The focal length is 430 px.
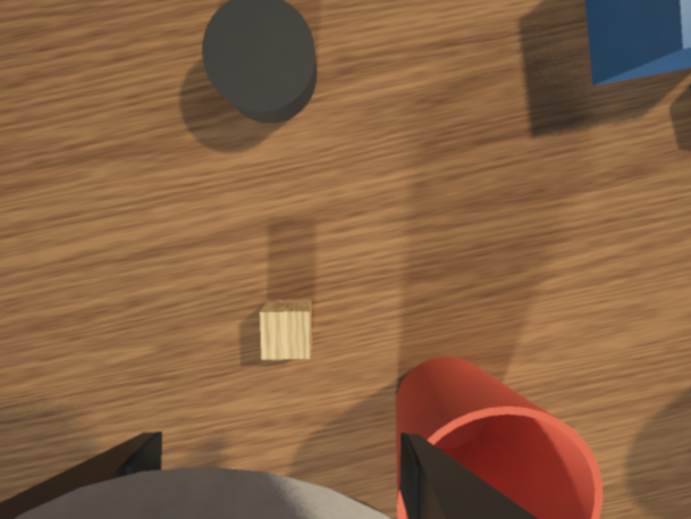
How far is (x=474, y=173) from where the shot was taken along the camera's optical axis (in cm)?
22.3

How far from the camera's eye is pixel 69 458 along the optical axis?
23.7cm

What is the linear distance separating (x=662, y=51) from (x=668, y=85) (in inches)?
2.42

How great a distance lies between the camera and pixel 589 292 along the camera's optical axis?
235mm

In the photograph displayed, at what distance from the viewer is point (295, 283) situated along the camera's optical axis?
0.746 ft

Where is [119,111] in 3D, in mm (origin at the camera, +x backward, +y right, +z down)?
(-210, -112, -73)

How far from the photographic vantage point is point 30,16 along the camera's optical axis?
0.202 m

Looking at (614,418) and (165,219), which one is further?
(614,418)

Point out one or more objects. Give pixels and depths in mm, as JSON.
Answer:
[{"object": "cap", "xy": [261, 57], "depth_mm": 180}, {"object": "cube", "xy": [286, 329], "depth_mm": 207}, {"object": "cup", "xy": [500, 442], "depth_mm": 225}]

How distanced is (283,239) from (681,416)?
0.821ft

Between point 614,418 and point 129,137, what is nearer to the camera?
point 129,137

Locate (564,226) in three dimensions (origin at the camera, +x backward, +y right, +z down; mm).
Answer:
(-229, 117, -18)

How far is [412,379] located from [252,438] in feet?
0.316

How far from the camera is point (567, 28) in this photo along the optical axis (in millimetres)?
214

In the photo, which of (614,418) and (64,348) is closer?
(64,348)

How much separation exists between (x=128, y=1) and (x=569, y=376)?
0.301 meters

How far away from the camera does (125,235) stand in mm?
220

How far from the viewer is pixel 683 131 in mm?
224
